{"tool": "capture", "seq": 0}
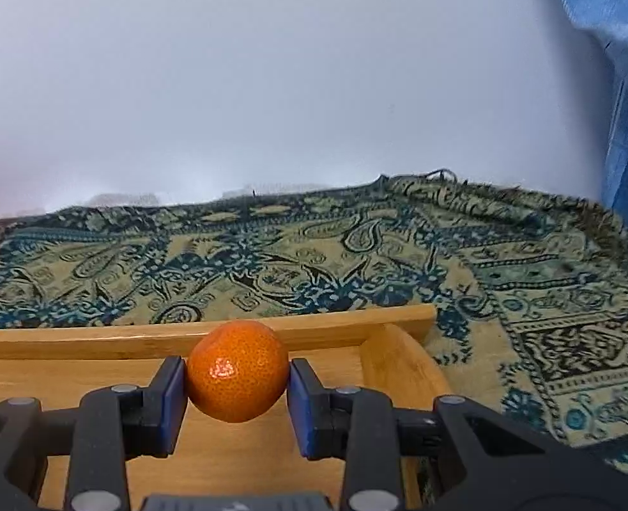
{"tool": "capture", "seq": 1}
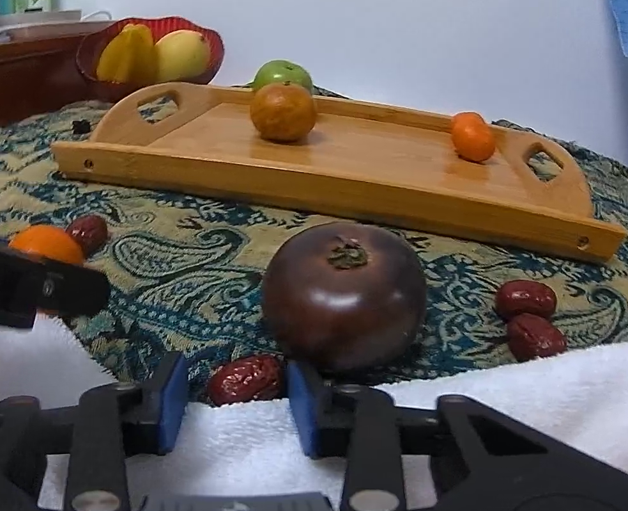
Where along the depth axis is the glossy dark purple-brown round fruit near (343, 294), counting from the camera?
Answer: 16.8 cm.
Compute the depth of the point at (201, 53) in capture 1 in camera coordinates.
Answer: 58.9 cm.
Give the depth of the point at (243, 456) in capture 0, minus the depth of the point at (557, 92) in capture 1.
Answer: -53.9 cm.
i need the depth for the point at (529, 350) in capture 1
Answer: 18.9 cm.
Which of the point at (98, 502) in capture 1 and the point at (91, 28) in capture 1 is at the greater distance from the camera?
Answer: The point at (91, 28) in capture 1.
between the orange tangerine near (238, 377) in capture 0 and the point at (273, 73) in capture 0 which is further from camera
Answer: The point at (273, 73) in capture 0.
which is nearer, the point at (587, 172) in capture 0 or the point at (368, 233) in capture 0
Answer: The point at (368, 233) in capture 0.
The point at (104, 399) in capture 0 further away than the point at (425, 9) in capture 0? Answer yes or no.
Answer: No.
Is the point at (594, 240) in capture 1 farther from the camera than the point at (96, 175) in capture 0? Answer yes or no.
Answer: No.
